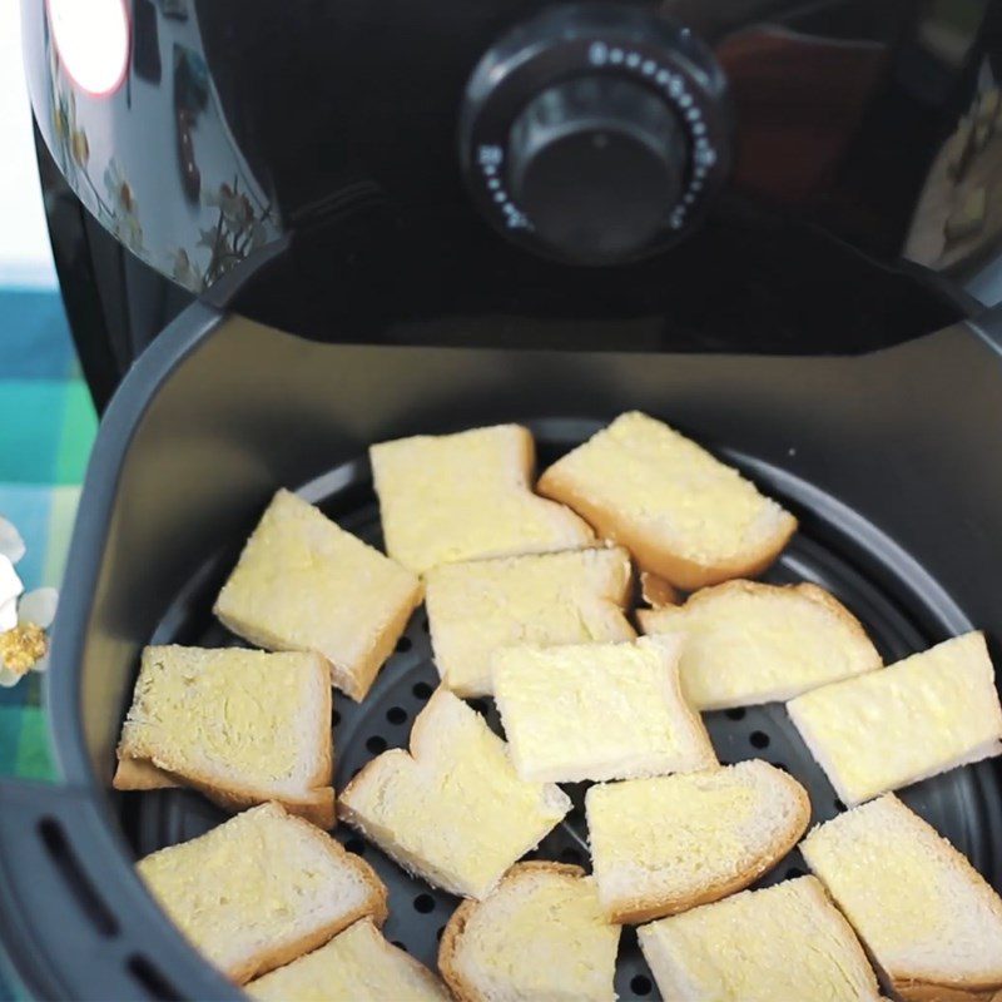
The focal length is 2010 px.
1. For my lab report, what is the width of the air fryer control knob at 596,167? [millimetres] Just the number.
48
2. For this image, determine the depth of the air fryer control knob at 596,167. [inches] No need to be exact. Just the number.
20
